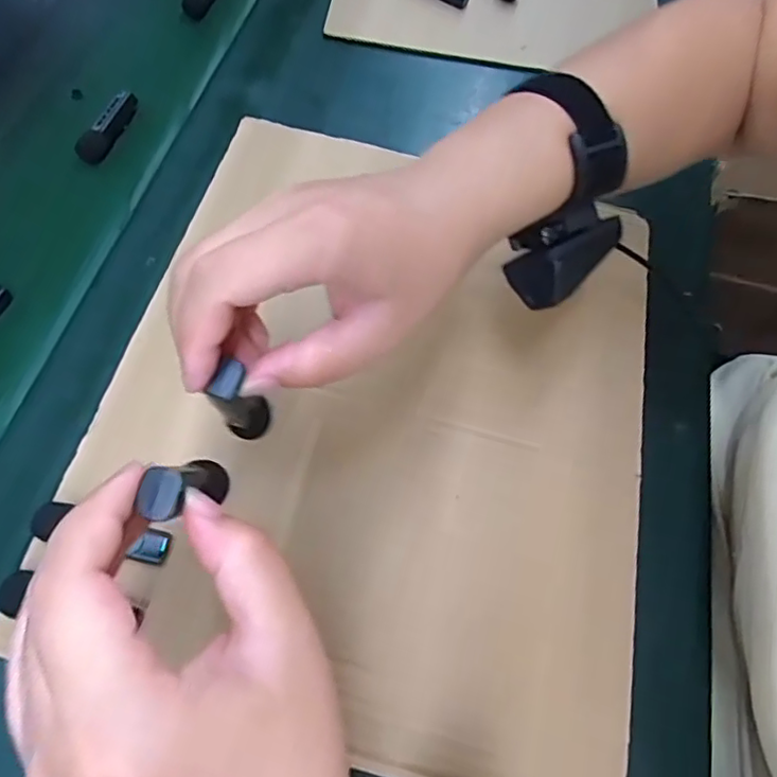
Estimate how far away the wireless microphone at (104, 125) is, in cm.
46.8
